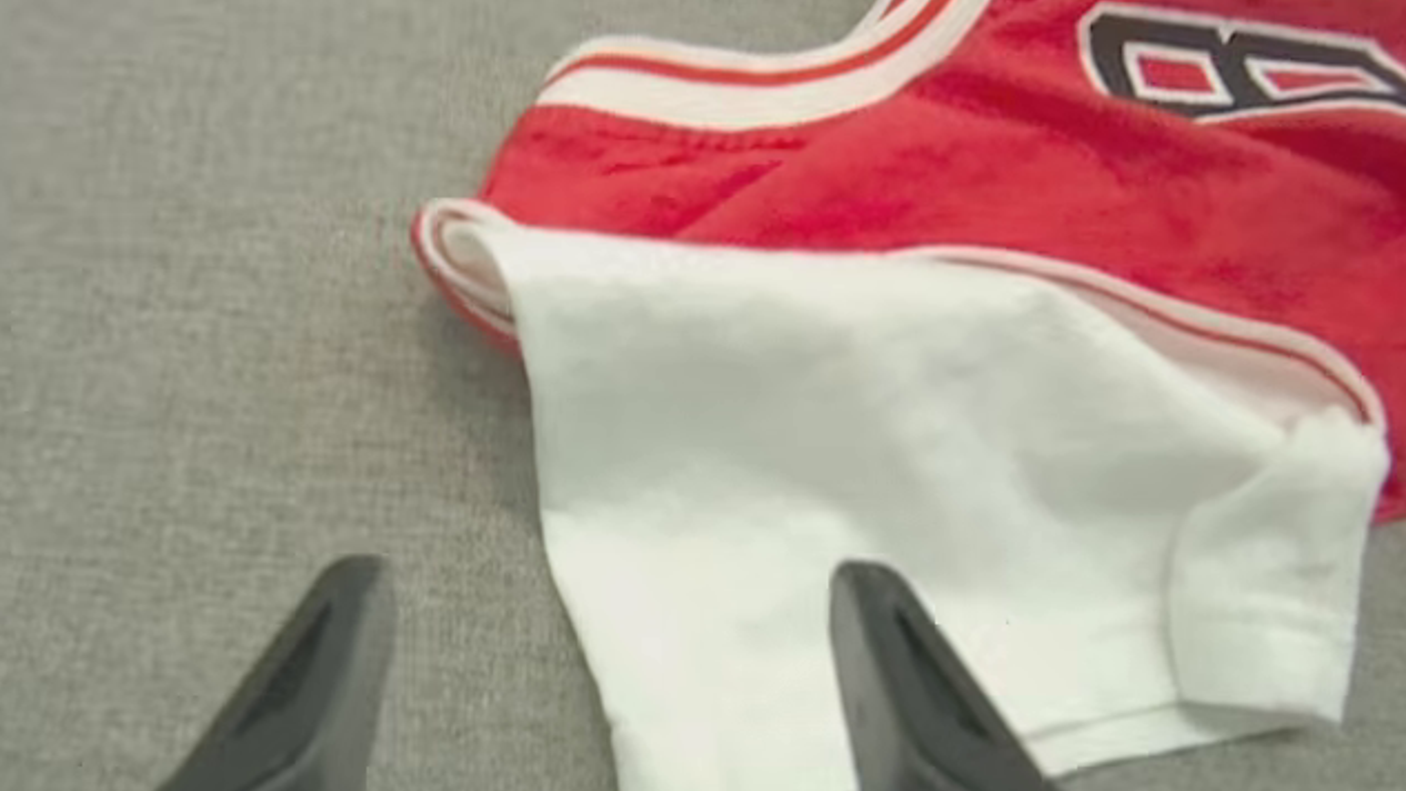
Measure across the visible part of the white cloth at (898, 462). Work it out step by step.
Physical span ≈ 12.9 cm
Edges: (547, 546), (1340, 358)
Span in pixels = √((1340 - 547)² + (546 - 358)²) = 815 px
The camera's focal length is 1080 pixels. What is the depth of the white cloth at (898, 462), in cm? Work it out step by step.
Distance = focal length × physical span / span in pixels = 1080 × 12.9 / 815 = 17.1 cm
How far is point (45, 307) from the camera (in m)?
0.179
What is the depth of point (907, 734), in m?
0.082
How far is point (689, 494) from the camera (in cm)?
16.6
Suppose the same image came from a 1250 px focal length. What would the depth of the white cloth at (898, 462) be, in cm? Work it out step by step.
Distance = focal length × physical span / span in pixels = 1250 × 12.9 / 815 = 19.8 cm
